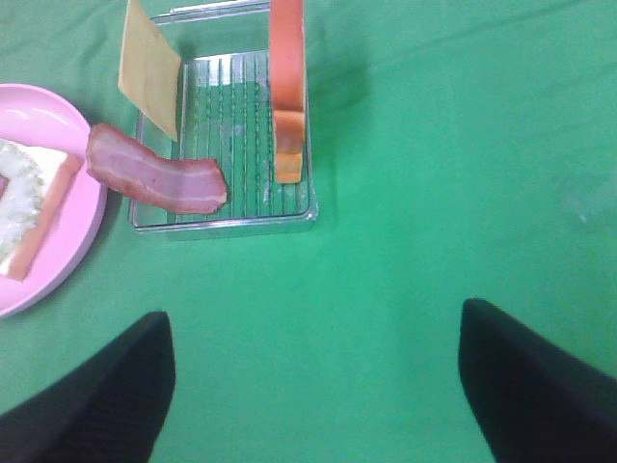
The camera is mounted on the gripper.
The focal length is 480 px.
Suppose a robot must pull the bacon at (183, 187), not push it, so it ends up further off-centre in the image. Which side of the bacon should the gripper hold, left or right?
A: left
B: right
A
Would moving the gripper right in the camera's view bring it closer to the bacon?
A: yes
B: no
B
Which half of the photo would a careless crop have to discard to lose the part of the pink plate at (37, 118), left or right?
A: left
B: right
A
